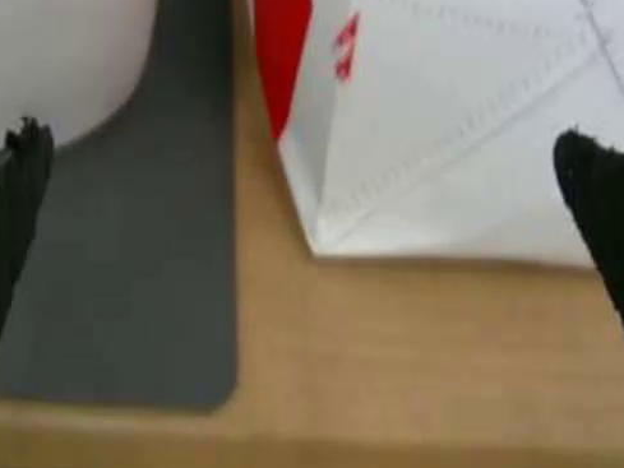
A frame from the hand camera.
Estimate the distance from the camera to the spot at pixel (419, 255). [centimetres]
29.6
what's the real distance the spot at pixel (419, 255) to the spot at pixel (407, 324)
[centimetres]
2.8
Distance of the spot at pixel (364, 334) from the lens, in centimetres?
27.3
